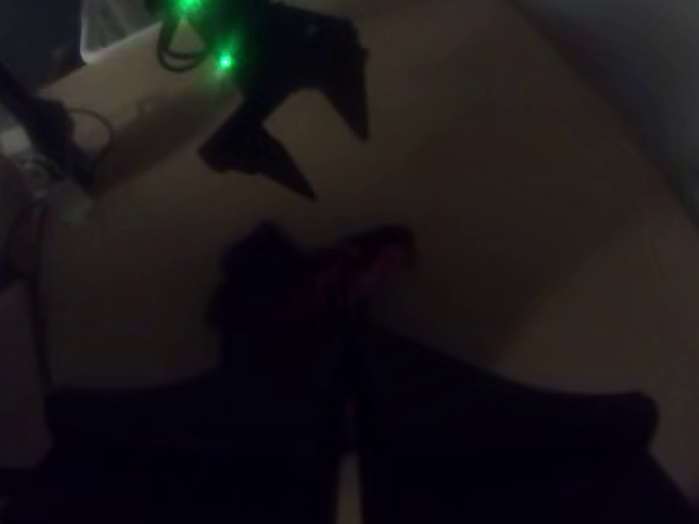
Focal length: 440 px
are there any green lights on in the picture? yes, near the top
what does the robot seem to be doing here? it looks like it's handling a dark, reddish crumpled item on a table, maybe cloth.
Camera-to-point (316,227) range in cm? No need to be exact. ~44 cm
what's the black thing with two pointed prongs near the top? a robot gripper
